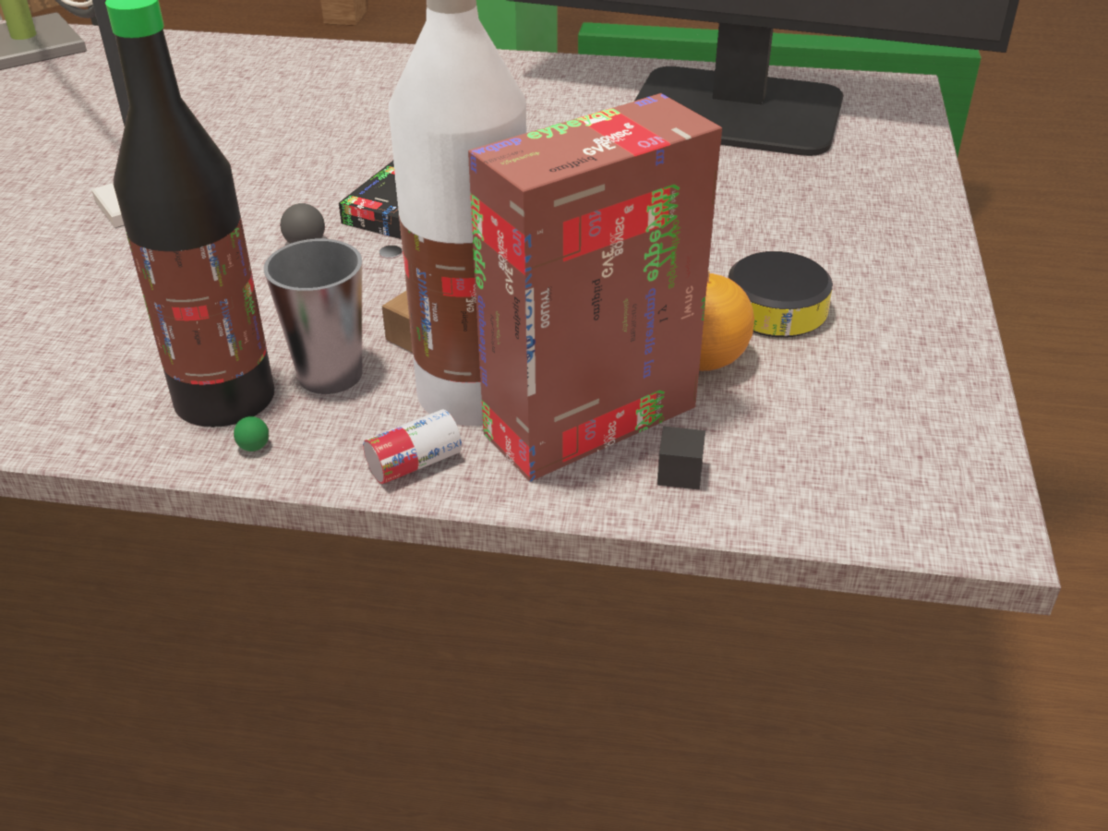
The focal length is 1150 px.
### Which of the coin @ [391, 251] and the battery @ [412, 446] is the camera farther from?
The coin.

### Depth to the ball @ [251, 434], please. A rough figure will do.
0.81 m.

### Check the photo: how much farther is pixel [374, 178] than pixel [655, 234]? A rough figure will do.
0.36 m.

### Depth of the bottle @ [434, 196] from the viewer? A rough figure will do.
0.74 m.

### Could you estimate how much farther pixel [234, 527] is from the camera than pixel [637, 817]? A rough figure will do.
0.40 m.

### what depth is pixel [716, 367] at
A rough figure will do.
0.88 m.

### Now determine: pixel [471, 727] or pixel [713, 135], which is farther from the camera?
Pixel [471, 727].

